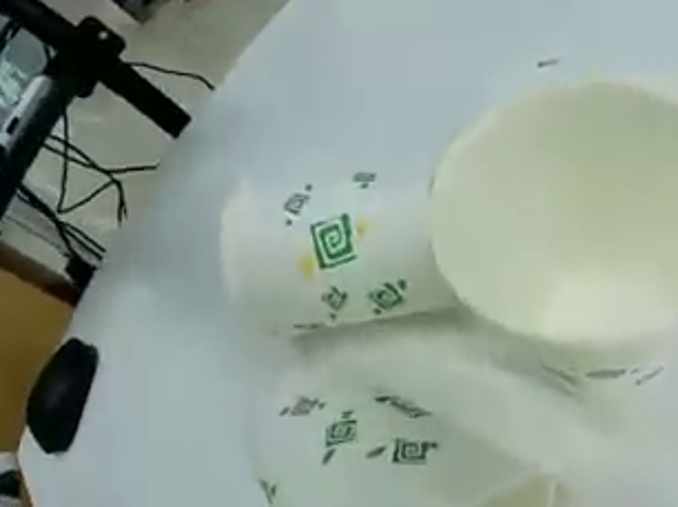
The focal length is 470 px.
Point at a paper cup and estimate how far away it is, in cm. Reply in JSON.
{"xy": [331, 253], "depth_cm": 16.3}
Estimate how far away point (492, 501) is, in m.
0.098
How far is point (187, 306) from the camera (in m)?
0.298
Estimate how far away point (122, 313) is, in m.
0.351
